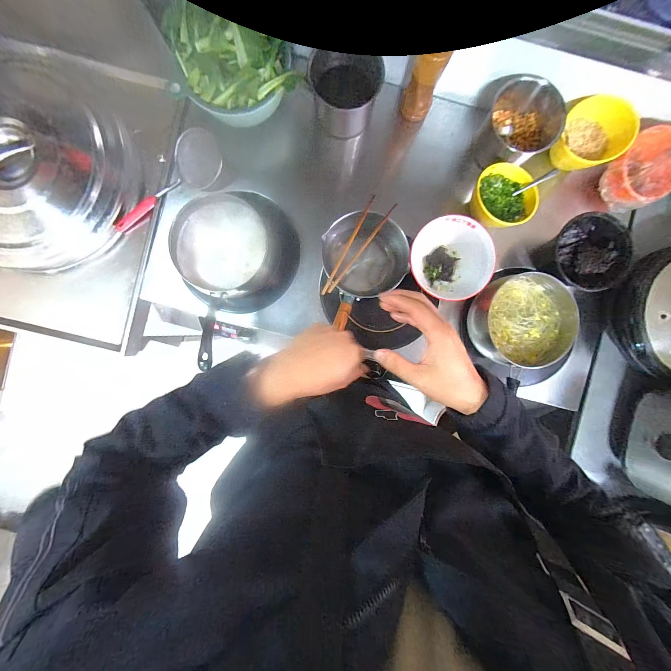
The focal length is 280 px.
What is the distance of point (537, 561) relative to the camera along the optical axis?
7.88 inches

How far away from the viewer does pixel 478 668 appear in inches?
5.87

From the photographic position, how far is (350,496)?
0.750ft

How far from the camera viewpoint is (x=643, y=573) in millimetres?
240

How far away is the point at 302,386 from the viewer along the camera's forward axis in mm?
333

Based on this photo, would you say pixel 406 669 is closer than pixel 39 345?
Yes

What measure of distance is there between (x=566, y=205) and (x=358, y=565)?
2.982 ft

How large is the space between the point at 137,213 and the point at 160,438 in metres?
0.592

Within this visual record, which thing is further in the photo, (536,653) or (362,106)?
(362,106)

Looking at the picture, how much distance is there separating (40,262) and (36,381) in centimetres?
116.4

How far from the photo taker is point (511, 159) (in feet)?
2.089

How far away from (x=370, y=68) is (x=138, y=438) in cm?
73.5

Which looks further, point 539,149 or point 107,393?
point 107,393

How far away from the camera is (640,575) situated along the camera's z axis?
23.6 cm

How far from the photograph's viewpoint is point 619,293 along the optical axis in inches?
23.57

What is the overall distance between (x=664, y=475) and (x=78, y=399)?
2.290 metres

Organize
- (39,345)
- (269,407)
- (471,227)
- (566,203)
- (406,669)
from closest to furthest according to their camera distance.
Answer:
(406,669)
(269,407)
(471,227)
(566,203)
(39,345)

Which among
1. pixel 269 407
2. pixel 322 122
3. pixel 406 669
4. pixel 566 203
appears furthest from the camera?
pixel 566 203

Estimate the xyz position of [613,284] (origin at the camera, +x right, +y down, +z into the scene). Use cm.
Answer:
(58.0, -10.6, 58.9)

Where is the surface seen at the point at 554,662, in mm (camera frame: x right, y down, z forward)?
(113, 169, 146)

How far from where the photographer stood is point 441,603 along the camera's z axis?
173 millimetres

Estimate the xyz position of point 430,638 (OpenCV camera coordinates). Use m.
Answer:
(0.053, 0.168, 0.156)

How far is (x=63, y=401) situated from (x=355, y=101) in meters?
1.934
